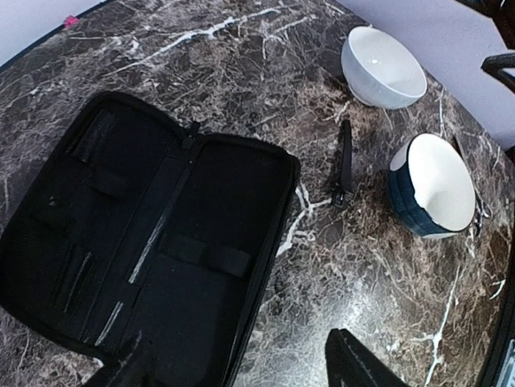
Camera-to-small black clip at (343, 193) range, in centimeters?
=> 29.8 cm
Compute the x-y correction (end-effector frame, no approach) needed to point the gripper at the white bowl at (382, 70). (in centimeters)
=> right by 20.2 cm / up by 8.5 cm
Which way is the small black clip at (343, 193), left or right of the gripper jaws?
=> right
What advance is still needed to bring the fingertips level with the white bowl at (382, 70), in centimeters?
=> 34.1 cm
